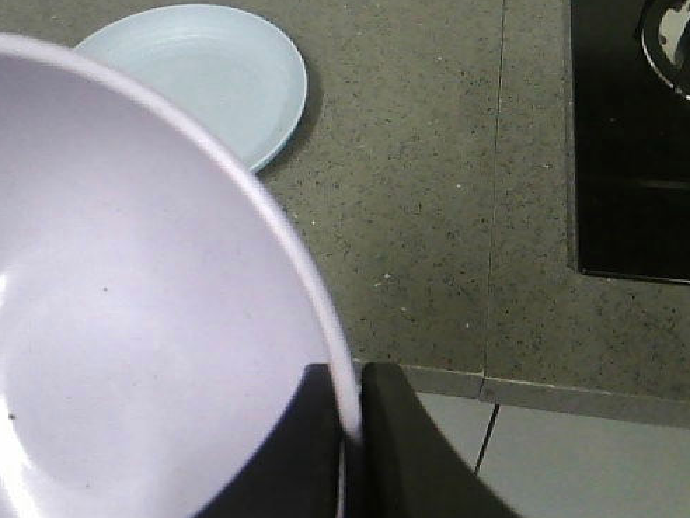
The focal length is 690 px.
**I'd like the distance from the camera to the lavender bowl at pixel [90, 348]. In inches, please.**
Maybe 6.4 in.

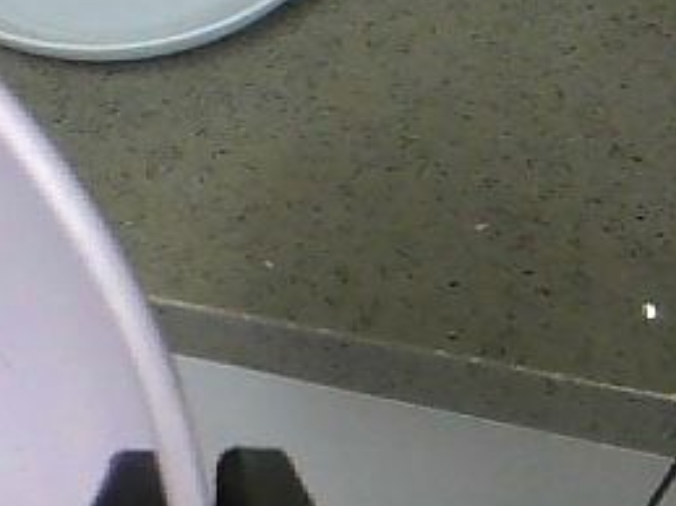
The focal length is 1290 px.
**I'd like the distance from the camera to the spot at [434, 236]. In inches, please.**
Maybe 19.9 in.

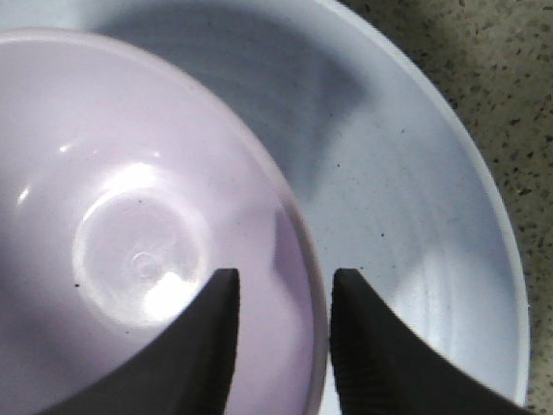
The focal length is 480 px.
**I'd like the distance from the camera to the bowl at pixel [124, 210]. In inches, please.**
Maybe 6.2 in.

